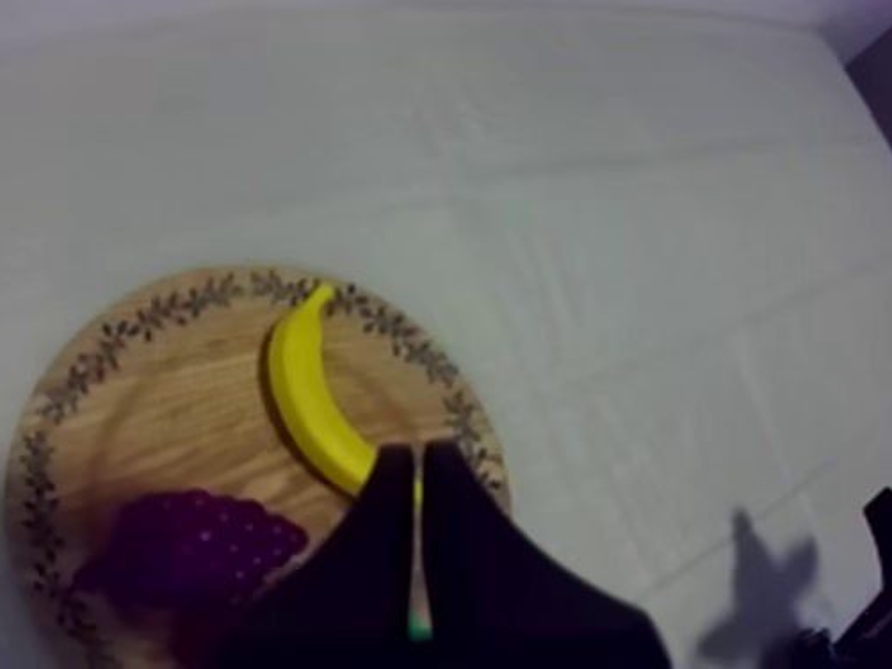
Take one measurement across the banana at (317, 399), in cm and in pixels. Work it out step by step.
True size: about 12.1 cm
Edges: (293, 309), (342, 493)
Size in the image = sqrt((342 - 293)^2 + (493 - 309)^2) = 190 px
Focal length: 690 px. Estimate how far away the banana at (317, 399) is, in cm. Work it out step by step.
Distance = focal length * true size / size in the image = 690 * 12.1 / 190 = 43.9 cm
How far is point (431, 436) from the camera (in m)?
0.472
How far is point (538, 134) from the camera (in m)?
0.607
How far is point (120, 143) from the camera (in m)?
0.464
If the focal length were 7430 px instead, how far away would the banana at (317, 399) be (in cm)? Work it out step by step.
Distance = focal length * true size / size in the image = 7430 * 12.1 / 190 = 473.2 cm
